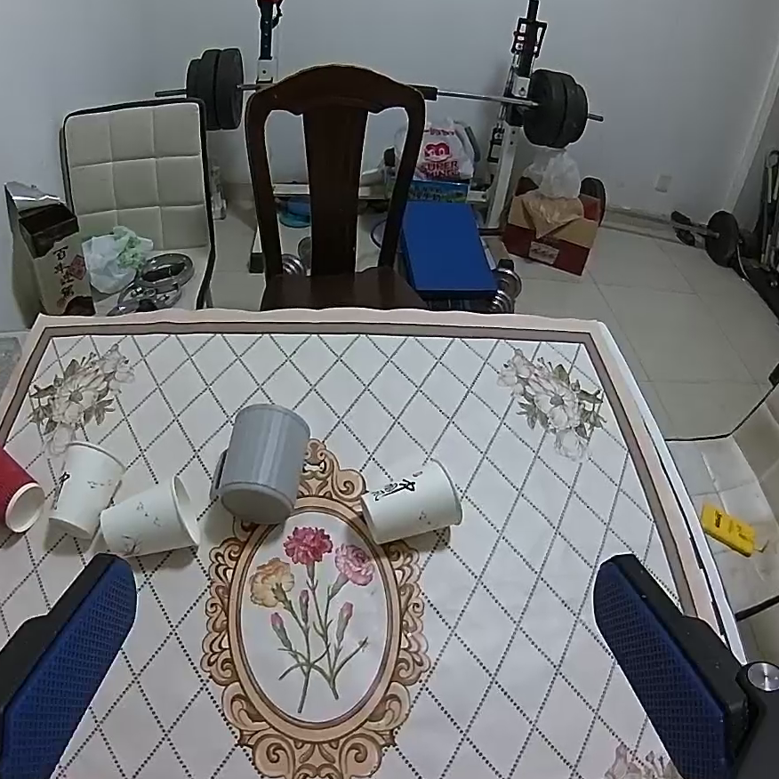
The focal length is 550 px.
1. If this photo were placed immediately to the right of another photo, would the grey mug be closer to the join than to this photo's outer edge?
Yes.
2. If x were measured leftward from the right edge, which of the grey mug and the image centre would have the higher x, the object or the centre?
The object.
